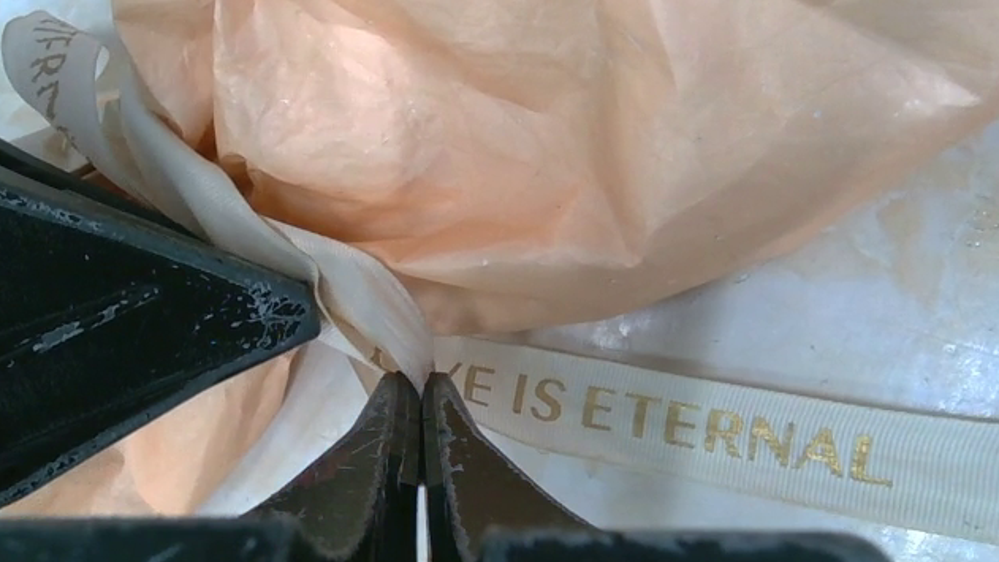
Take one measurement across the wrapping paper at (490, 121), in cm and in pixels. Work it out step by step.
Actual size ≈ 15.3 cm
Endpoints: (170, 121), (988, 121)
Size in the image = 988 - 170 = 818 px
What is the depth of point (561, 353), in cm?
16.8
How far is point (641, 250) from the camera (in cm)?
12.6
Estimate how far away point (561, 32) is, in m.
0.109
